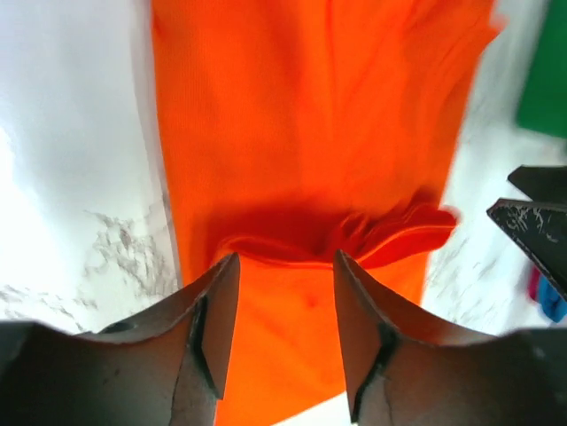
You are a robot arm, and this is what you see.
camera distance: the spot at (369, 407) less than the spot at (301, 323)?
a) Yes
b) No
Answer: a
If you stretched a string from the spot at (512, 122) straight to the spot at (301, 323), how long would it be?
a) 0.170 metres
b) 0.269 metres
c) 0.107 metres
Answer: b
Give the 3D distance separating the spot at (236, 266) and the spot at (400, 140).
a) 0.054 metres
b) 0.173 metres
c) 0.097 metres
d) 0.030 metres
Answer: b
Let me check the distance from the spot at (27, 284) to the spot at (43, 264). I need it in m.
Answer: 0.012 metres.
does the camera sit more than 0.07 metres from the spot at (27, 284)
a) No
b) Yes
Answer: b
